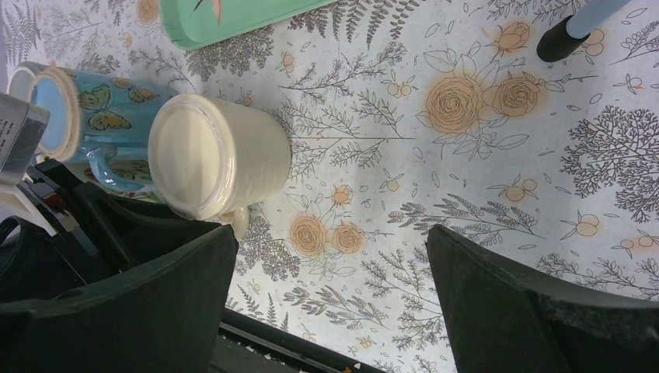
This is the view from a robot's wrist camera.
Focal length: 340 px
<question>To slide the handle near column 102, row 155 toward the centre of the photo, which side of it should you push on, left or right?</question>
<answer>Left</answer>
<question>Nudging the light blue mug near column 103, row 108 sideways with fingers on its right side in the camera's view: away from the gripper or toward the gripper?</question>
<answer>Away from the gripper</answer>
